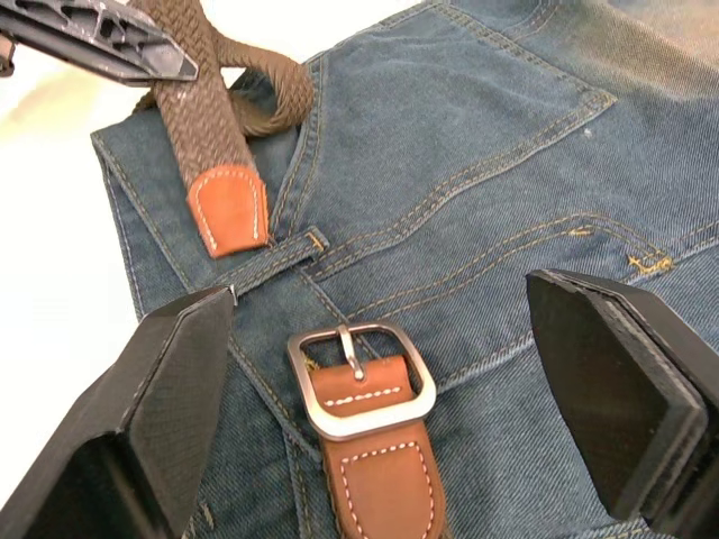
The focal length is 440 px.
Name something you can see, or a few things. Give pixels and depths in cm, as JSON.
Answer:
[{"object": "buckle", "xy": [360, 382], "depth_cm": 13.1}]

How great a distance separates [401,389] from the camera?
0.131 metres

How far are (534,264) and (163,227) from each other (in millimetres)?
154

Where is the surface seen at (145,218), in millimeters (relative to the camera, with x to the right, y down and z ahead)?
(-91, -20, 187)

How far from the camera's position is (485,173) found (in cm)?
20.8

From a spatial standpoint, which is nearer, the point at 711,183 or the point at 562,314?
the point at 562,314

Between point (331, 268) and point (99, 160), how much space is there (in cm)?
13.2

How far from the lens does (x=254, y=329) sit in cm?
15.8

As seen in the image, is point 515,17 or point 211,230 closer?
point 211,230

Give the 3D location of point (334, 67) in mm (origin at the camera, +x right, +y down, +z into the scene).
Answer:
(-14, -114, 253)

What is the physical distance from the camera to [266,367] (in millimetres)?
148

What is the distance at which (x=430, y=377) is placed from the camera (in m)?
0.133

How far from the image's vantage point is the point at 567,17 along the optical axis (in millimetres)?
275

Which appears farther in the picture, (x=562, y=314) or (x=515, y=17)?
(x=515, y=17)

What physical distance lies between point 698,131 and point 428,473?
0.735 feet

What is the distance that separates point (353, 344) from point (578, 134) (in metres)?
0.166

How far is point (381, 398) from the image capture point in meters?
0.129

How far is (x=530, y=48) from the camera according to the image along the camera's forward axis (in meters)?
0.263
